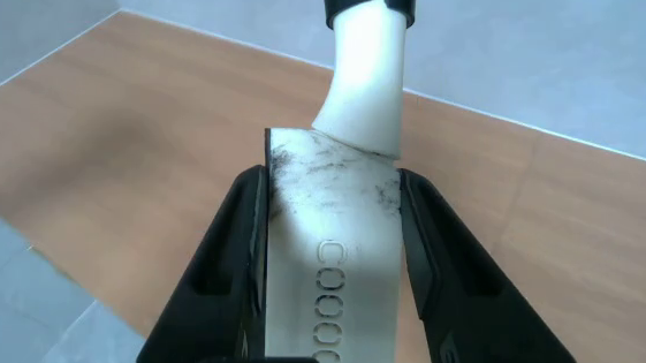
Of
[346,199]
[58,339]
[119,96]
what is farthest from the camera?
[58,339]

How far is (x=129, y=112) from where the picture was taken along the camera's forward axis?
31.10 inches

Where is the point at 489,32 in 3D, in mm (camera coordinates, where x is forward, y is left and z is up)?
(575, -247, 220)

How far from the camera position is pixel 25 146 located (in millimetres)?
754

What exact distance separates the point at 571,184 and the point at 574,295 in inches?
7.18

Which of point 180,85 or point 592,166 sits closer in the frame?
point 592,166

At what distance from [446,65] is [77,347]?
1505 mm

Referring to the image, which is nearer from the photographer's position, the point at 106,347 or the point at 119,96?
the point at 119,96

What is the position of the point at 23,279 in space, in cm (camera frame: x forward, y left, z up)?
(107.8, 89.8, -29.4)

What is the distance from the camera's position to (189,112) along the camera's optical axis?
0.77 m

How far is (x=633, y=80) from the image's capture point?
0.52 meters

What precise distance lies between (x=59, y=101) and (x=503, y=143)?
936 millimetres

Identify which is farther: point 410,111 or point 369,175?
point 410,111

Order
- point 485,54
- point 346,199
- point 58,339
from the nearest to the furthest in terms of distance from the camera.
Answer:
point 346,199 < point 485,54 < point 58,339

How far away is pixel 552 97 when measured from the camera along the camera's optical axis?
0.60m

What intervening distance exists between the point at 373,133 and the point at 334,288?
0.05m

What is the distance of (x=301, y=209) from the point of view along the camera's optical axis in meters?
0.12

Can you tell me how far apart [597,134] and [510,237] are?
22.8 cm

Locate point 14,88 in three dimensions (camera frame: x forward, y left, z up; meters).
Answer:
(0.896, 0.762, 0.231)

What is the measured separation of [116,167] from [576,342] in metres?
0.76

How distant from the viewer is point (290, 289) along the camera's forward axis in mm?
121

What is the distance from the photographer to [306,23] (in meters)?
0.75

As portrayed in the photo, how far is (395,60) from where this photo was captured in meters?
0.12
